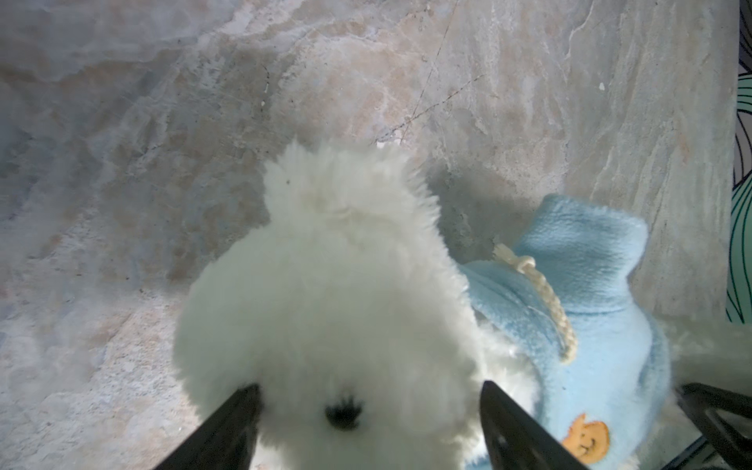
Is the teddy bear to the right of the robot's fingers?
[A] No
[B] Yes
B
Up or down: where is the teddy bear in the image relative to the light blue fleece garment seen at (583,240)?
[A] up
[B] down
B
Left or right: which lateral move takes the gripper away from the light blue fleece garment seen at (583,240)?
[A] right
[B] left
B
